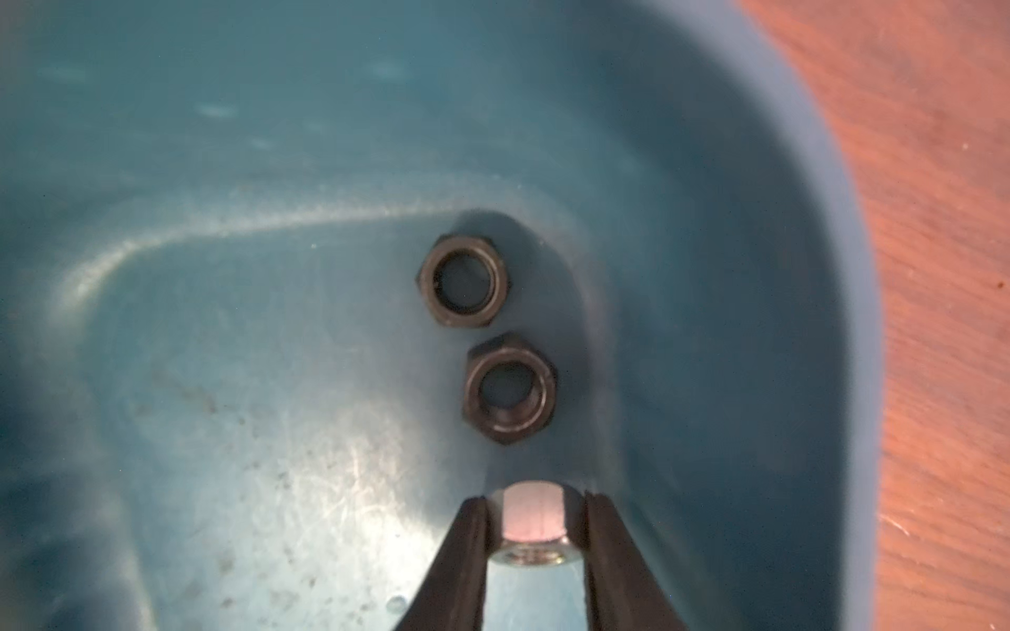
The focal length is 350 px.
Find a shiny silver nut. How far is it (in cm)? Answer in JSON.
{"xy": [538, 511], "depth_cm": 8.2}
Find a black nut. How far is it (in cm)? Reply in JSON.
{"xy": [506, 426], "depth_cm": 9.5}
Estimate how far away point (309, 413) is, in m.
0.097
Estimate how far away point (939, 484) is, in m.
0.136
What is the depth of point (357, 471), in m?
0.101
